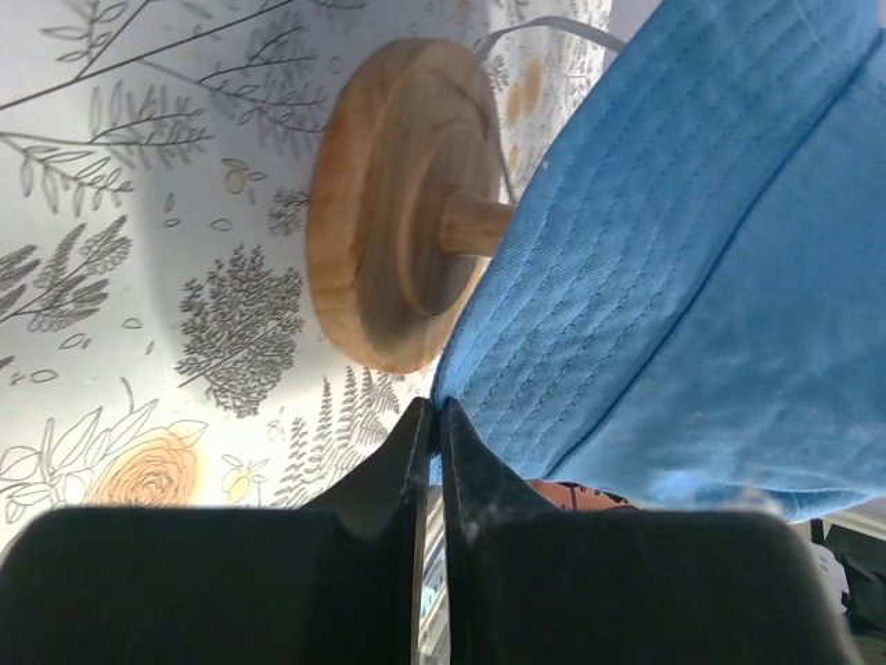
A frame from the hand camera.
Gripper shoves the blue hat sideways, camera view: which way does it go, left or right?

right

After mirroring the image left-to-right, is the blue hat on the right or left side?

left

